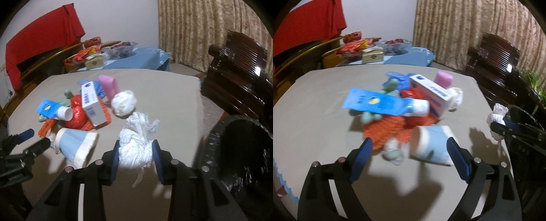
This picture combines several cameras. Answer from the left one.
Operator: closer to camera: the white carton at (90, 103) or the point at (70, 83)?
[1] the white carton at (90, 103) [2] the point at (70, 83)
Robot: [1]
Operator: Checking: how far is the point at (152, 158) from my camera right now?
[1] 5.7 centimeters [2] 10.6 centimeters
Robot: [2]
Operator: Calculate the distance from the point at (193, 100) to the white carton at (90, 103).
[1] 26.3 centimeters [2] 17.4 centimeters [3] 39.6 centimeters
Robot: [1]
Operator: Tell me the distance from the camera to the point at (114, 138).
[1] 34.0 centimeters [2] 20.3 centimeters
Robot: [2]
